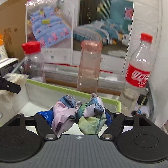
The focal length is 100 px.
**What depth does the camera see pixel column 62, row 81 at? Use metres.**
Depth: 0.340 metres.

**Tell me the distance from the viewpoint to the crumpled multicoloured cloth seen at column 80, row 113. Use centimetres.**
Roughly 11.3 centimetres from the viewpoint.

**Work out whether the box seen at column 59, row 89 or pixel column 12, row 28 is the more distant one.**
Looks like pixel column 12, row 28.

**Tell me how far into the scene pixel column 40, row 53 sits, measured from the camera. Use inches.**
It's 10.7 inches away.

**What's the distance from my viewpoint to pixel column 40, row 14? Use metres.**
I'd say 0.268 metres.

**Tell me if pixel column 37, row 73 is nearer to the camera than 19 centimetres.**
No.

